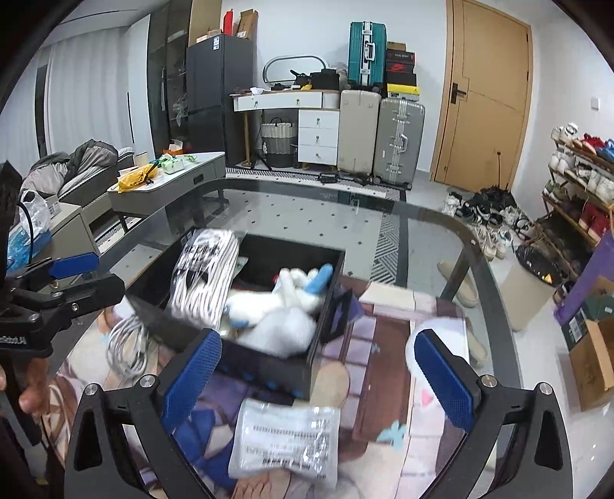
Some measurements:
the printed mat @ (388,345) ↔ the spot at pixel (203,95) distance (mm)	2532
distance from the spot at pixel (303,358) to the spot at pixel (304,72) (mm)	2416
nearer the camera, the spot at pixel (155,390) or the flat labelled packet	spot at pixel (155,390)
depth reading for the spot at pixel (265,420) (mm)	154
